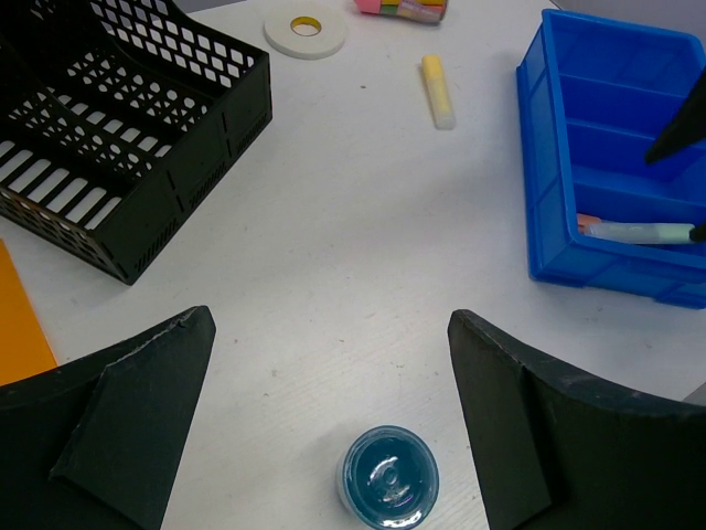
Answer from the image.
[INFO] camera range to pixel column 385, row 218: 46 centimeters
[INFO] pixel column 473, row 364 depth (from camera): 12 centimeters
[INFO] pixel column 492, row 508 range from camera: 11 centimeters
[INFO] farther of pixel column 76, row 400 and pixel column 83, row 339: Pixel column 83, row 339
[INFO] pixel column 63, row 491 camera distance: 7 centimeters
